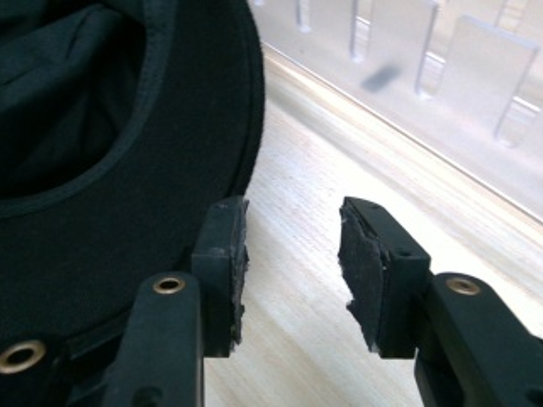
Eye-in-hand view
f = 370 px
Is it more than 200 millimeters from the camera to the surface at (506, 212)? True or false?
False.
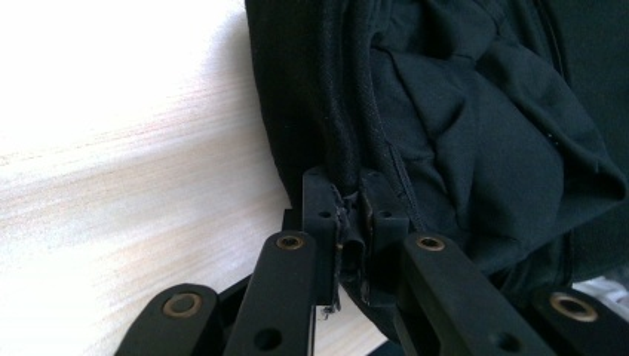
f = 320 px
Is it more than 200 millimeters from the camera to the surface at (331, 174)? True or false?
False.
